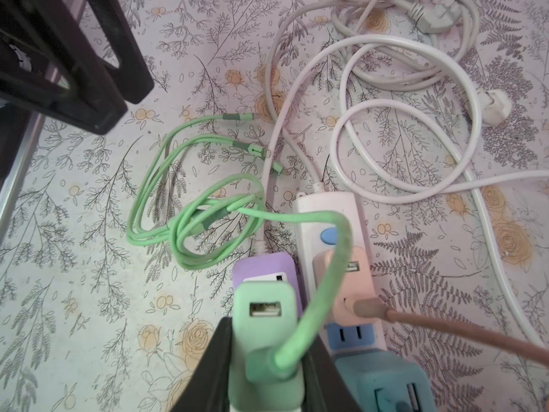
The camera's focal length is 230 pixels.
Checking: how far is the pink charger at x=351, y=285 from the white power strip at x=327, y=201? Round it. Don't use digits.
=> eight centimetres
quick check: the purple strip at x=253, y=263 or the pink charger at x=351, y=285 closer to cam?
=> the pink charger
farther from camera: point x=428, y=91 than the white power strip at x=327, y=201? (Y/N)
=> Y
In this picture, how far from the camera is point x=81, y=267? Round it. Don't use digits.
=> nineteen centimetres
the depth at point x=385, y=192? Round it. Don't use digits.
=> twenty-four centimetres
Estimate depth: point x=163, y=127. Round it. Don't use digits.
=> twenty-three centimetres
